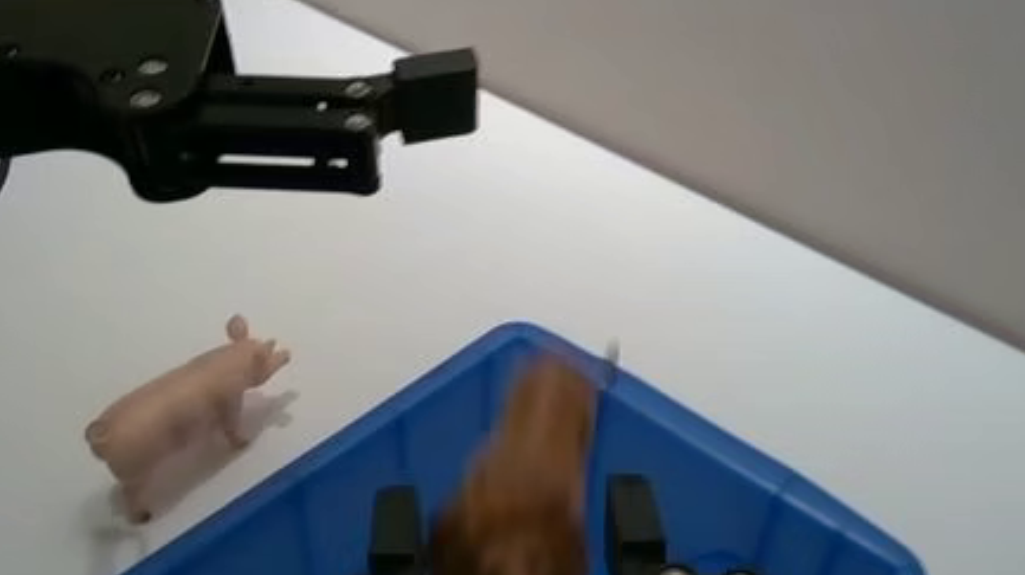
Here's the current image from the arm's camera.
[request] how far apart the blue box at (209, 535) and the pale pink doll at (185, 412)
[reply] 3.8 in
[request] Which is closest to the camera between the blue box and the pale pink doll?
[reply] the blue box
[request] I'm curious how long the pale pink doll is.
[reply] 3.4 in
